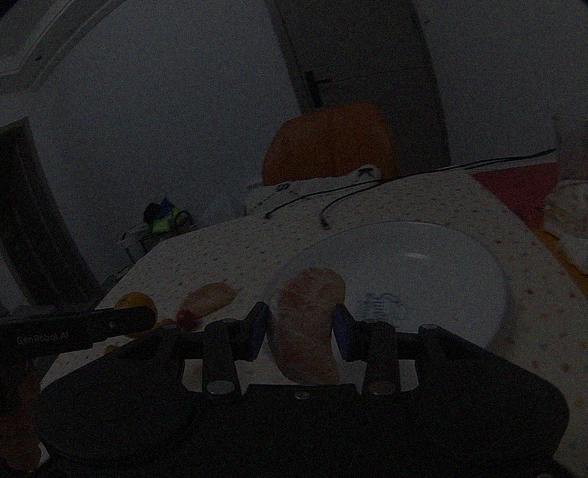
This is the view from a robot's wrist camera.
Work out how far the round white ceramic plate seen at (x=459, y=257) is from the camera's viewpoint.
The camera is 0.227 m from the round white ceramic plate seen at (x=459, y=257).
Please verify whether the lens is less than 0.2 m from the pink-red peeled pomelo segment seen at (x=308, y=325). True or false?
true
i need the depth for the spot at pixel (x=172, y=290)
I'd estimate 0.391 m.
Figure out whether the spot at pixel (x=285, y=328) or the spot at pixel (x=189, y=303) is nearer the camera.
The spot at pixel (x=285, y=328).
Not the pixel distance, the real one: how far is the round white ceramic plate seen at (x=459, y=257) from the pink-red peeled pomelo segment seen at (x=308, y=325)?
They're about 0.182 m apart.
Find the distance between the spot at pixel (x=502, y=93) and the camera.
Maybe 0.753 m.
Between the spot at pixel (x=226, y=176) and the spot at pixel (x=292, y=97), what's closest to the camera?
Looks like the spot at pixel (x=292, y=97).
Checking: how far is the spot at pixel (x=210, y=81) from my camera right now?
Roughly 1.495 m from the viewpoint.
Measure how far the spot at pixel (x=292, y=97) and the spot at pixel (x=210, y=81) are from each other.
roughly 0.561 m
